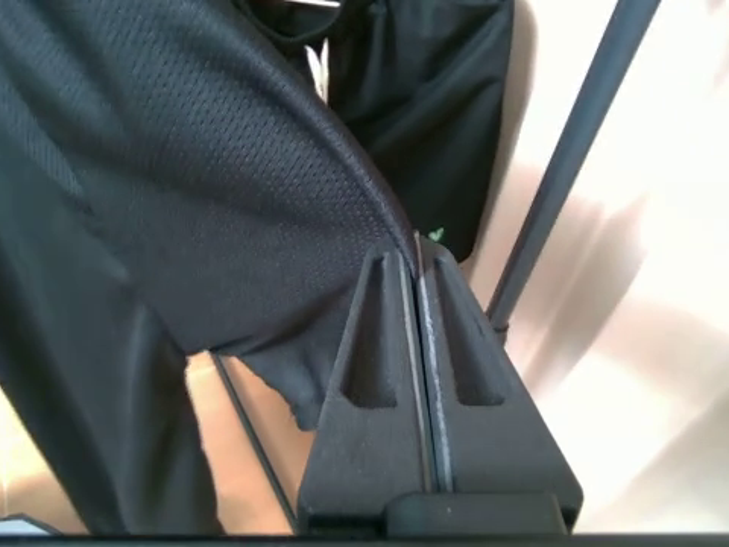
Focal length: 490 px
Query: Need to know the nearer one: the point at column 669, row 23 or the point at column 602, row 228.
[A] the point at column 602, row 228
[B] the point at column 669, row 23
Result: B
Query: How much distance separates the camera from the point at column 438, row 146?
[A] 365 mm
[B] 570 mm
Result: B
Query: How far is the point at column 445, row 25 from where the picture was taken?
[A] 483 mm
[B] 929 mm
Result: A
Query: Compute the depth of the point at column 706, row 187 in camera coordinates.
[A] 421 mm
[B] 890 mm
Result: A
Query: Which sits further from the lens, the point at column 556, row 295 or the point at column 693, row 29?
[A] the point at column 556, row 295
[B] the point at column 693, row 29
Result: A
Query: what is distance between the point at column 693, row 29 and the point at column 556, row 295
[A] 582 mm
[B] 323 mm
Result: B
